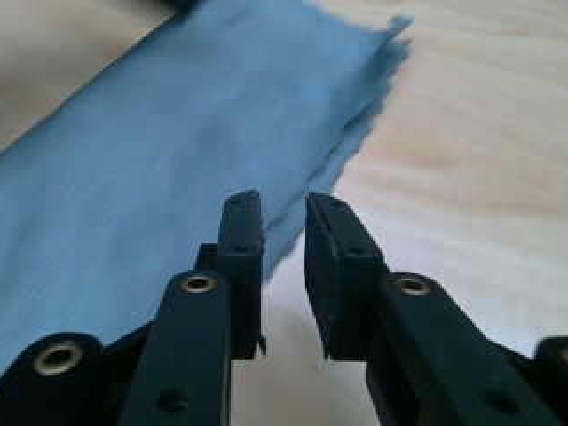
Q1. In terms of distance to the camera, which is greater: the spot at 43,206 or the spot at 102,94?
A1. the spot at 102,94

Q2. What's the range from the camera to the spot at 419,77? Round it.
A2. 19 centimeters

Q3. Work out how far the spot at 465,64 is from the camera's viewpoint. Round it.
A3. 19 centimeters

Q4. If I'm looking through this camera, how far away is the spot at 283,386? Round it.
A4. 12 centimeters

Q5. distance camera the spot at 4,119
Round it.
A5. 18 centimeters

Q6. how far away is the spot at 9,149 from the camera in this shot
Round it.
A6. 17 centimeters

